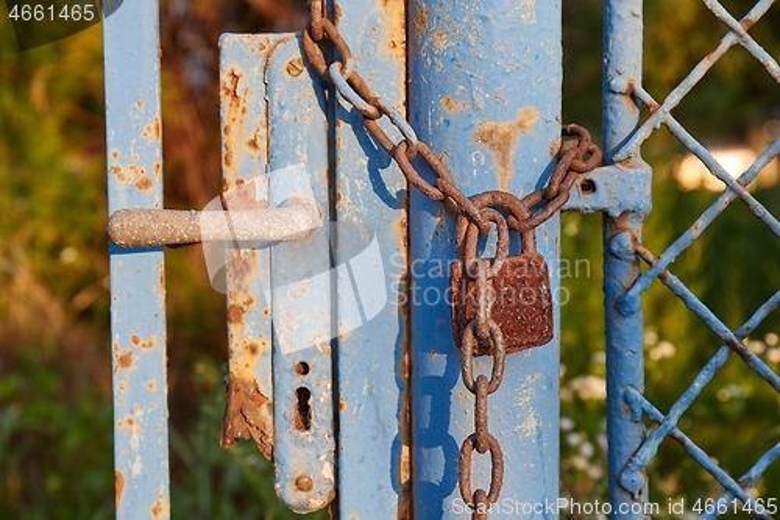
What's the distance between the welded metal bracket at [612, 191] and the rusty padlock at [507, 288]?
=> ~0.090 meters
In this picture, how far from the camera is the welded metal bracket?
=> ~0.686 meters
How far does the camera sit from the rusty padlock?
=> ~0.647 meters
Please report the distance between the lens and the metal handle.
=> ~0.656 meters
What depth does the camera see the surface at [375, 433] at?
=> ~0.693 meters
